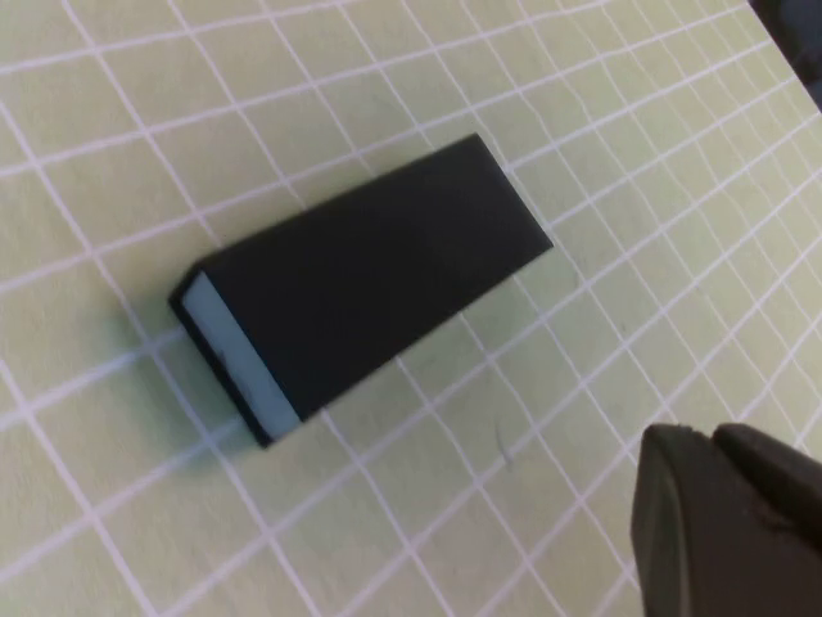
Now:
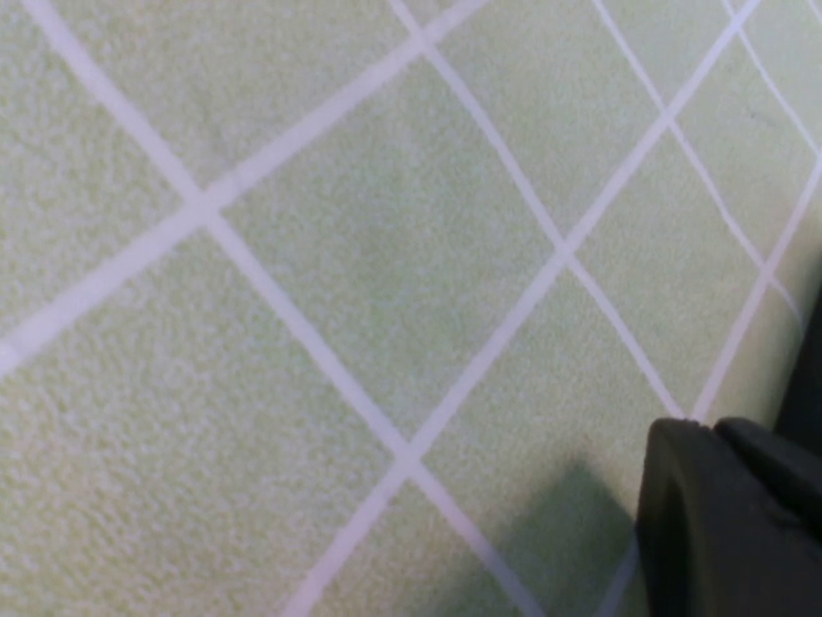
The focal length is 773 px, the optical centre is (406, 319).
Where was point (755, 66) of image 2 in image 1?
[400, 100]
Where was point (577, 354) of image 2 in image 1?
[246, 157]
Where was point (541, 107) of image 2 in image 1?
[255, 83]
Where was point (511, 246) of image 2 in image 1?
[225, 117]
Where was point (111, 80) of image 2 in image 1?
[89, 40]
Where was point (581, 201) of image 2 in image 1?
[266, 115]
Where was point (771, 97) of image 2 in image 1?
[407, 113]
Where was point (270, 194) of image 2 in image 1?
[131, 76]
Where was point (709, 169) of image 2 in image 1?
[349, 126]
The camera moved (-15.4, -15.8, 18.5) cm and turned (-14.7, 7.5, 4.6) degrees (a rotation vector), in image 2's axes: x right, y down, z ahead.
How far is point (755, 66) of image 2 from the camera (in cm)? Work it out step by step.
Same point in image 1: (400, 100)
Lens distortion: small
Without the rotation = (400, 100) rotated by (14.7, -7.5, -4.6) degrees = (262, -135)
Disparity in x = 262 - 755 = -493 px
Pixels from centre = 262 - 406 = -144 px
Depth = (focal length * move right - pixels from centre * move ahead) / disparity = (773 * (-15.4) - (-144) * 18.5) / (-493) = (-11904.2 - (-2664)) / (-493) = -9240.2 / (-493) = 18.7 cm
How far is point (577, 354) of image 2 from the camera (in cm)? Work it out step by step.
Same point in image 1: (246, 157)
Lens distortion: small
Without the rotation = (246, 157) rotated by (14.7, -7.5, -4.6) degrees = (93, -58)
Disparity in x = 93 - 577 = -484 px
Pixels from centre = 93 - 406 = -313 px
Depth = (focal length * move right - pixels from centre * move ahead) / disparity = (773 * (-15.4) - (-313) * 18.5) / (-484) = (-11904.2 - (-5790.5)) / (-484) = -6113.7 / (-484) = 12.6 cm
